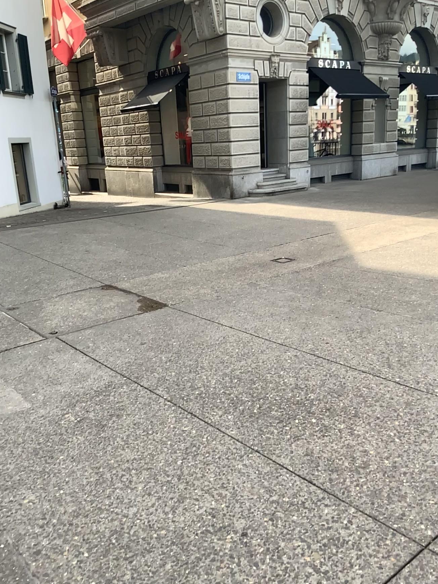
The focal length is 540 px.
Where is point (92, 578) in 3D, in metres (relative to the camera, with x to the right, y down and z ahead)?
(-0.45, 1.01, 1.90)

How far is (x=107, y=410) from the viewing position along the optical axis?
3.09 m

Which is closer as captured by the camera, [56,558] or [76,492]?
[56,558]

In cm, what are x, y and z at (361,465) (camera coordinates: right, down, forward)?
(64, 78, 243)

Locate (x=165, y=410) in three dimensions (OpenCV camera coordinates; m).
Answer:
(-0.31, 0.67, 3.06)

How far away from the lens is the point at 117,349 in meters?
4.02

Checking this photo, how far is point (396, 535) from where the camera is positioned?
199 cm

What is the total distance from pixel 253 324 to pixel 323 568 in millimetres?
2579

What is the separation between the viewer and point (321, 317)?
441 centimetres

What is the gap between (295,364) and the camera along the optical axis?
3553mm

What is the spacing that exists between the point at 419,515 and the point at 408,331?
2075mm

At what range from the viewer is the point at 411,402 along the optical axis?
2.94 metres

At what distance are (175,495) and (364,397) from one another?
1278 millimetres

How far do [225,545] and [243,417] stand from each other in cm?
96

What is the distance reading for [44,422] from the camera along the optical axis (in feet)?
9.81

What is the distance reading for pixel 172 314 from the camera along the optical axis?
4.77 meters

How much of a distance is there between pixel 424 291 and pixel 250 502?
329 cm

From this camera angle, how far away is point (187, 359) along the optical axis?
12.3 feet

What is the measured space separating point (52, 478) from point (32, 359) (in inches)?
62.7
